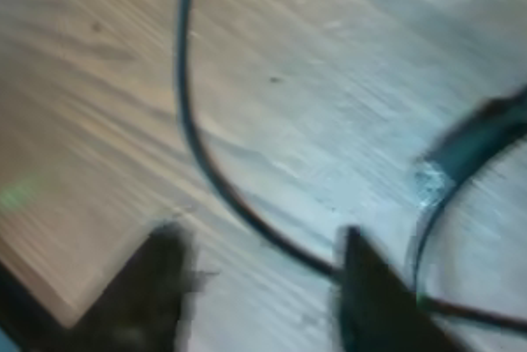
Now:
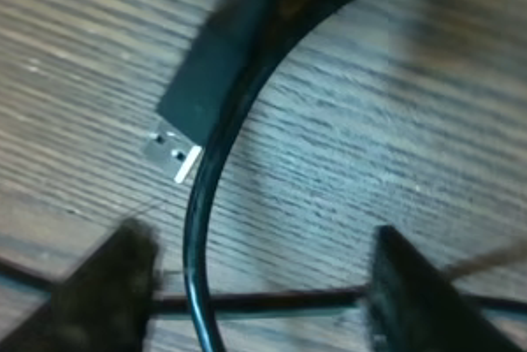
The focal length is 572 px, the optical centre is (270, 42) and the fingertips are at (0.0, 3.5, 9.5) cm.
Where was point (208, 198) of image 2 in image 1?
[430, 222]
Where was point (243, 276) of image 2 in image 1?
[431, 284]
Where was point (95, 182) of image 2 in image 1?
[350, 187]
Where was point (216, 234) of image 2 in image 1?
[424, 248]
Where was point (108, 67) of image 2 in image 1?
[392, 118]
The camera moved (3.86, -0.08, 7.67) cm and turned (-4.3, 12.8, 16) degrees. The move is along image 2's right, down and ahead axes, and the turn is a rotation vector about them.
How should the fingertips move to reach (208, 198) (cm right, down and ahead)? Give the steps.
In image 1: (430, 222)
Lens distortion: small
With the camera's turn undone = (430, 222) rotated by (4.3, -12.8, -16) degrees = (333, 139)
Shift in x = 333 - 208 = 125 px
Pixels from centre = 333 - 270 = 63 px
Depth = (focal length · move right - pixels from centre · move ahead) / shift = (572 · 3.86 - 63 · 7.67) / 125 = (2207.92 - 483.21) / 125 = 1724.71 / 125 = 13.8 cm
Right of the camera = (x - centre x) · depth / focal length = (208 - 270) · 13.8 / 572 = -1.5 cm
Down from the camera = (y - centre y) · depth / focal length = (198 - 42) · 13.8 / 572 = 3.8 cm
From the fingertips = (right, down, depth) - fingertips = (-1.5, 3.8, 13.8) - (0.0, 3.5, 9.5) = (-1.5, 0.3, 4.3) cm
Is that point where the fingertips would close? no
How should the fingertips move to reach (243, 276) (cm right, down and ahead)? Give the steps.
In image 1: (431, 284)
Lens distortion: small
With the camera's turn undone = (431, 284) rotated by (4.3, -12.8, -16) degrees = (348, 193)
Shift in x = 348 - 243 = 105 px
Pixels from centre = 348 - 270 = 78 px
Depth = (focal length · move right - pixels from centre · move ahead) / shift = (572 · 3.86 - 78 · 7.67) / 105 = (2207.92 - 598.26) / 105 = 1609.66 / 105 = 15.3 cm
Right of the camera = (x - centre x) · depth / focal length = (243 - 270) · 15.3 / 572 = -0.7 cm
Down from the camera = (y - centre y) · depth / focal length = (276 - 42) · 15.3 / 572 = 6.3 cm
From the fingertips = (right, down, depth) - fingertips = (-0.7, 6.3, 15.3) - (0.0, 3.5, 9.5) = (-0.7, 2.8, 5.8) cm
Is that point where the fingertips would close? no
